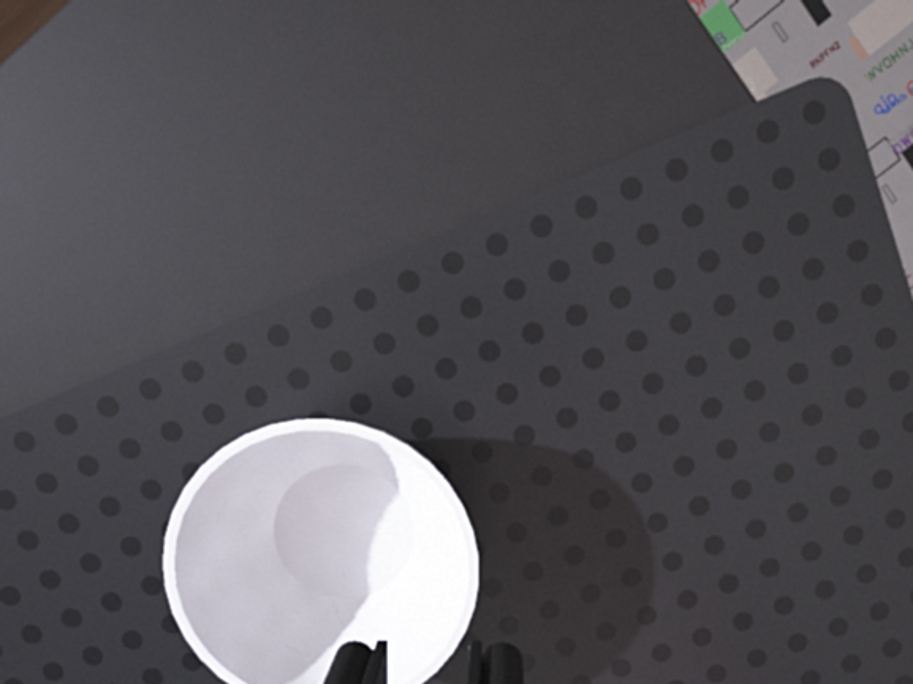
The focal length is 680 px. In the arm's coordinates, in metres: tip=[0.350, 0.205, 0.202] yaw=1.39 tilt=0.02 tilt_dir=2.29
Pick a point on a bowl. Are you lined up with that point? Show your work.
Bowl: at (318, 559)
Going straight down, the gripper lands at: (463, 452)
Error right in the image ≈ -0.050 m
Error up in the image ≈ -0.038 m
Image right, in the arm's axes = (cos(yaw), sin(yaw)) = (cos(1.39), sin(1.39)) = (0.180, 0.984)
Image up, in the arm's axes = (-sin(yaw), cos(yaw)) = (-0.984, 0.180)
Move = error right · image right + error up · image up = -0.050 · (0.180, 0.984) + (-0.038) · (-0.984, 0.180) = (0.028, -0.056) m
New position = tip + move = (0.350, 0.205) + (0.028, -0.056) = (0.378, 0.149) m
Distance to move = √(0.028² + (-0.056)²) = 0.063 m
Lined up (within 0.02 m)? 0.063 ≥ 0.02, so no
